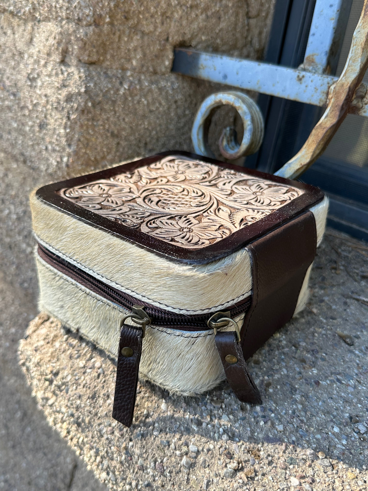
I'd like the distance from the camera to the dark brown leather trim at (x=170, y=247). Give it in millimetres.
That's 301 millimetres.
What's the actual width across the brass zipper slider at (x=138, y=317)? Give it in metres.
0.012 metres or so.
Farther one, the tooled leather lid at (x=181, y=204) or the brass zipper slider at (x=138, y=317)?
The tooled leather lid is farther.
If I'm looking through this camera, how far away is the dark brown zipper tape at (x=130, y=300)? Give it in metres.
That's 0.312 metres.
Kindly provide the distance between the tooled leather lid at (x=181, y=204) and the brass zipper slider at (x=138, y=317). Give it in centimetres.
It's about 8.0 centimetres.
